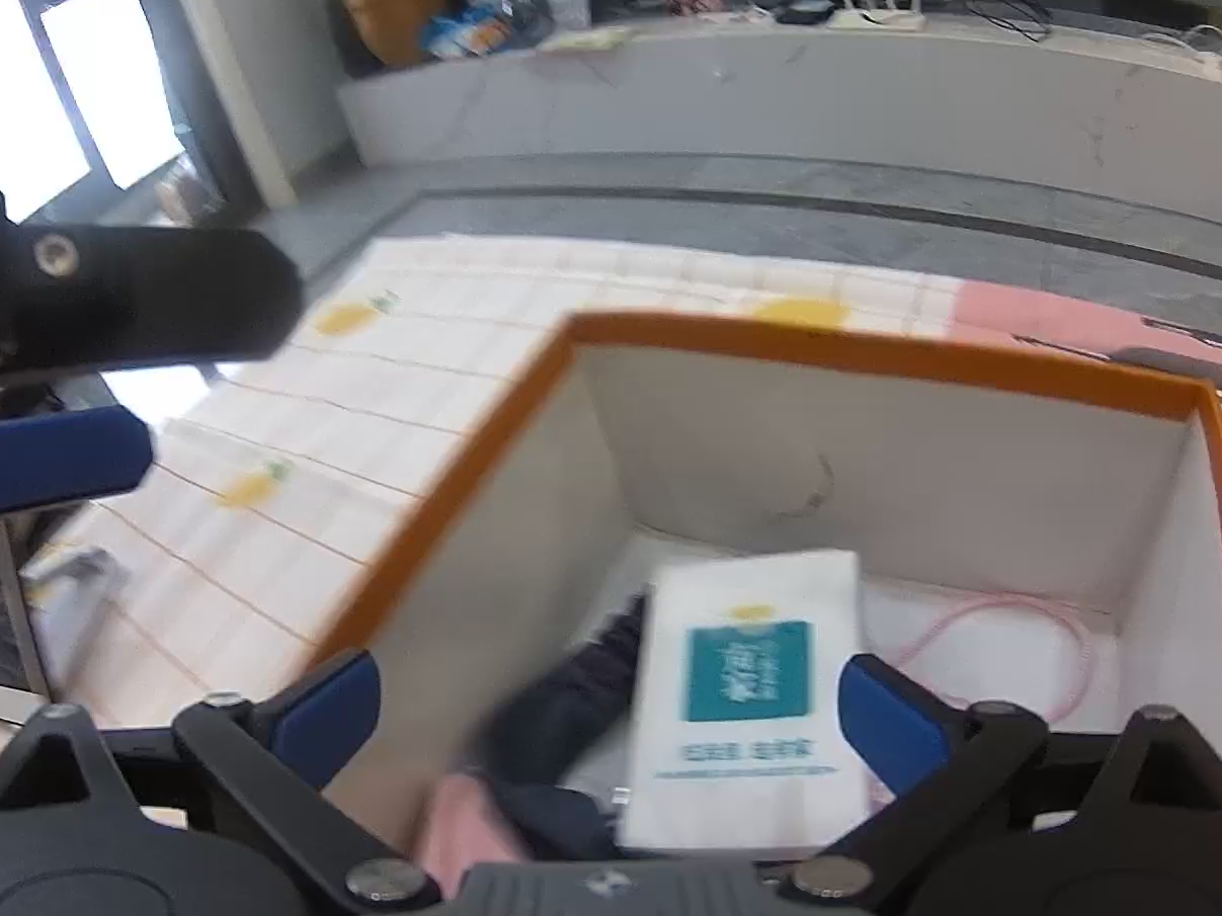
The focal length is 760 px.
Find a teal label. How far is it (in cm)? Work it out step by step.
Position in the image: (750, 672)
Edge pixels: (689, 674), (810, 668)
Span in the image = √((810 - 689)² + (674 - 668)²) = 121 px
Actual span ≈ 3.5 cm
Depth = focal length · actual span / span in the image = 760 · 3.5 / 121 = 22.0 cm
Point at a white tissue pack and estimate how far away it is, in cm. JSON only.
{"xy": [744, 763], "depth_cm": 19.2}
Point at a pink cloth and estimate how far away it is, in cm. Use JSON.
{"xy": [463, 832], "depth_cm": 20.2}
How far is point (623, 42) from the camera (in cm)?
151.2
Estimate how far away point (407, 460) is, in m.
0.40
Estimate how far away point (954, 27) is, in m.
1.19
